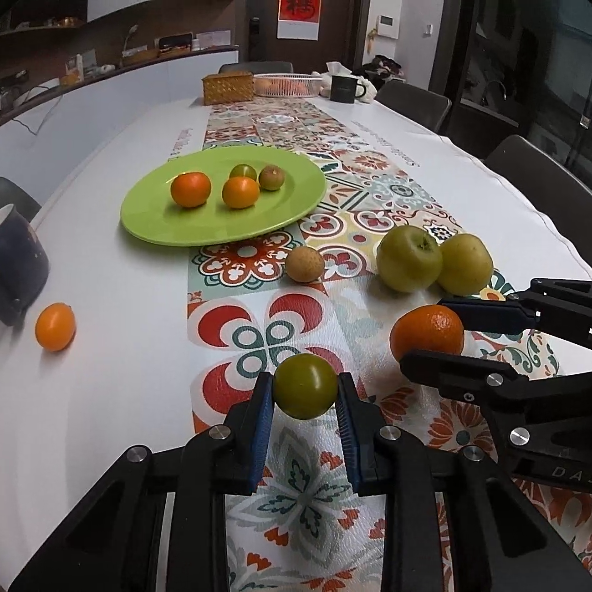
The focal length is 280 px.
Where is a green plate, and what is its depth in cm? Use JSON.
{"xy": [216, 223], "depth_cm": 23.6}
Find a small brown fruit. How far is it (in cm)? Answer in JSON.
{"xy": [304, 265], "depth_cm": 18.9}
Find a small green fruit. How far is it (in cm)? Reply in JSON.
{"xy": [304, 386], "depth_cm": 10.7}
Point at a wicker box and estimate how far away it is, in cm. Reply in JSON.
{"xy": [228, 88], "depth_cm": 62.9}
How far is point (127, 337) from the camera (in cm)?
16.5
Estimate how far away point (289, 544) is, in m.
0.100
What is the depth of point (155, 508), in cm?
5.6
